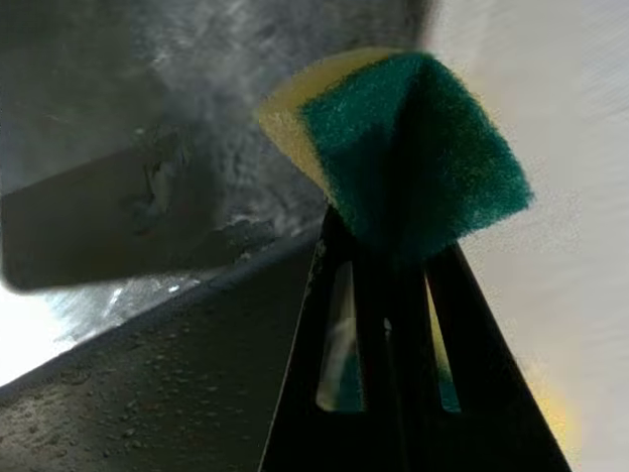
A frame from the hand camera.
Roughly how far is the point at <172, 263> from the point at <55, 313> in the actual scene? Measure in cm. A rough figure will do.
8 cm
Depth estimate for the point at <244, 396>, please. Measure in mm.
365 mm
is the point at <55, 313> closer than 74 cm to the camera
Yes
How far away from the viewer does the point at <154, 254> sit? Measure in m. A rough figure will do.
0.42 m
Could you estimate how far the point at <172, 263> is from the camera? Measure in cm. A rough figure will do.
43 cm
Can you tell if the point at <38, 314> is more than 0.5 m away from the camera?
No
